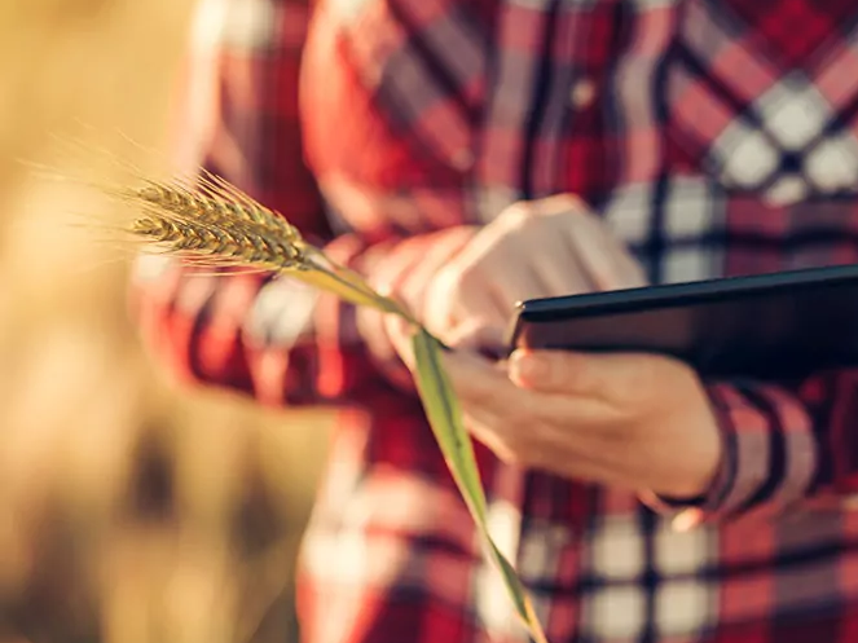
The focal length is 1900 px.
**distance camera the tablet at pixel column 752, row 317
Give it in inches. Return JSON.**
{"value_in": 36.7}

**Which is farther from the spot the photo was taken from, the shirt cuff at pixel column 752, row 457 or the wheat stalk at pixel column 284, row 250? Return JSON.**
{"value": "shirt cuff"}

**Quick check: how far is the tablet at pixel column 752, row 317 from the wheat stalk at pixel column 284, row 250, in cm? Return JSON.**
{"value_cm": 23.8}

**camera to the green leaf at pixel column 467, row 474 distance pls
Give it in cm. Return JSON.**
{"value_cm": 86.8}

